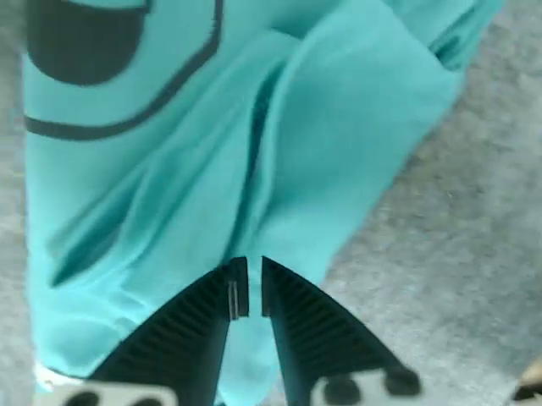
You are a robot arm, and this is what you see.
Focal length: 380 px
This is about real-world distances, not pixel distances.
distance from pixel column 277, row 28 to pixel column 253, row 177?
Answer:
That's roughly 4.8 cm.
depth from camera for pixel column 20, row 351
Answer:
Around 17.4 cm.
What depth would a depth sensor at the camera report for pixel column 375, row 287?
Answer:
About 17.9 cm from the camera.
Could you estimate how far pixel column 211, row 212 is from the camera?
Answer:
Estimated at 13.4 cm.
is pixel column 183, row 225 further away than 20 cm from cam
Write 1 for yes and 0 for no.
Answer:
0
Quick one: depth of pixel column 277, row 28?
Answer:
It's about 11.7 cm away.
